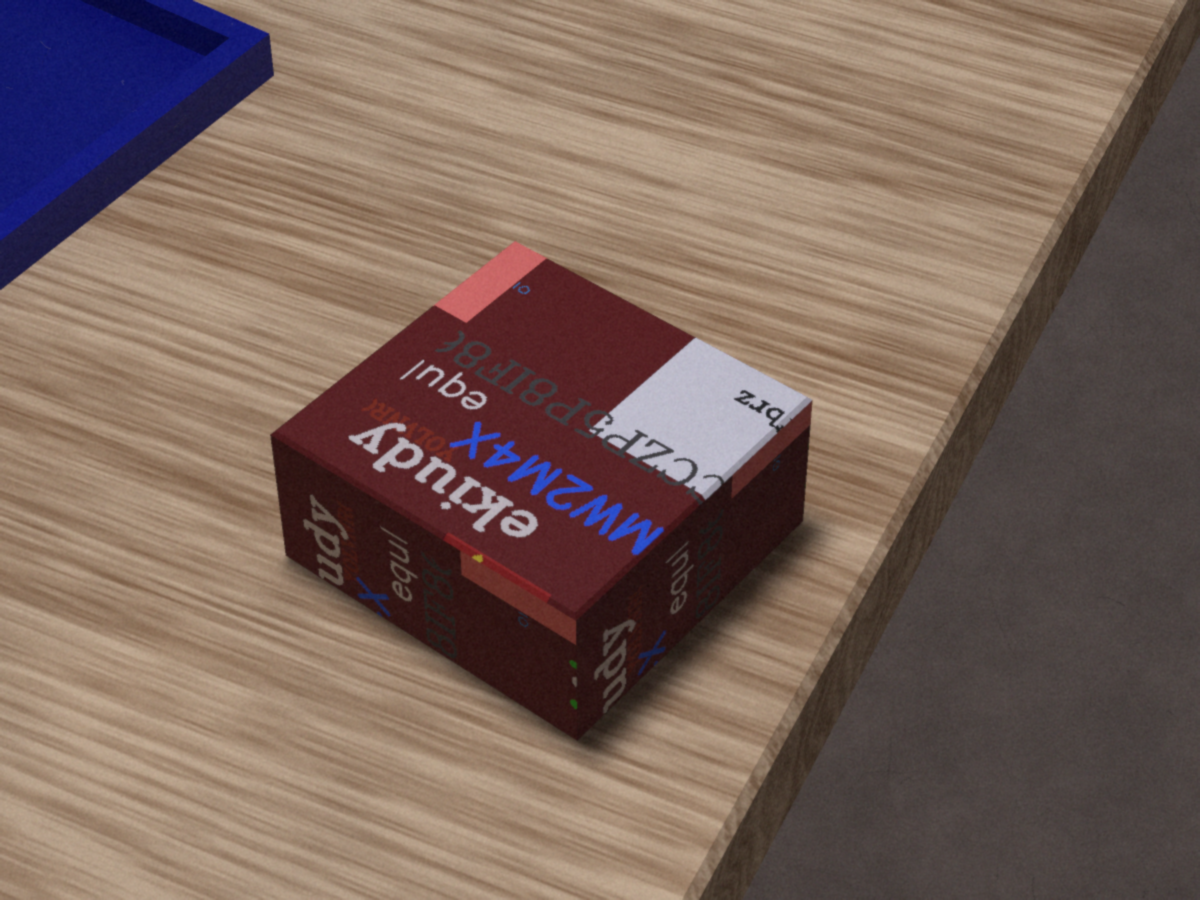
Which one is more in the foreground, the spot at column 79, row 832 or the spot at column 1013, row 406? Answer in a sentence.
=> Comparing the spot at column 79, row 832 with the spot at column 1013, row 406, the nearer to the camera is the spot at column 79, row 832.
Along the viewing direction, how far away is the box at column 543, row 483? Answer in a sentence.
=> Measured from the camera, the box at column 543, row 483 is 44.5 cm away.
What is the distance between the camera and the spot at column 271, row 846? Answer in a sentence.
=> The estimated depth of the spot at column 271, row 846 from the camera is 43.2 cm.
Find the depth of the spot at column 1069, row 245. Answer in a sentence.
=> The distance from the camera to the spot at column 1069, row 245 is 55.9 cm.
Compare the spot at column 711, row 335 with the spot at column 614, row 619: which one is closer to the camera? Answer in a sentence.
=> The spot at column 711, row 335 and the spot at column 614, row 619 differ in depth, and the closer of them is the spot at column 614, row 619.
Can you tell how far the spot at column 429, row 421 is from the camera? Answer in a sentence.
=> Measured from the camera, the spot at column 429, row 421 is 45.6 cm away.
